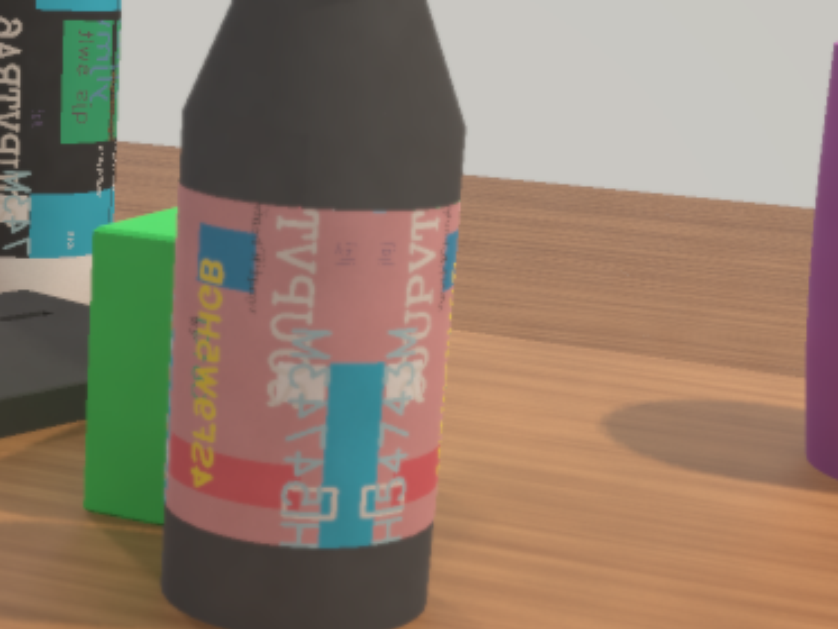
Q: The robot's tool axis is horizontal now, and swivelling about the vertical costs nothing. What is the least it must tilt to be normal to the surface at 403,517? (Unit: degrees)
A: 0°.
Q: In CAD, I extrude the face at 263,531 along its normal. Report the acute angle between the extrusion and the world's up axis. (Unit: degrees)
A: 89°.
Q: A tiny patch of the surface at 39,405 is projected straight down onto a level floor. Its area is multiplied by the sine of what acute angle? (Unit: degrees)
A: 1°.
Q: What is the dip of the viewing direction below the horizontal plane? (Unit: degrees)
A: 11°.
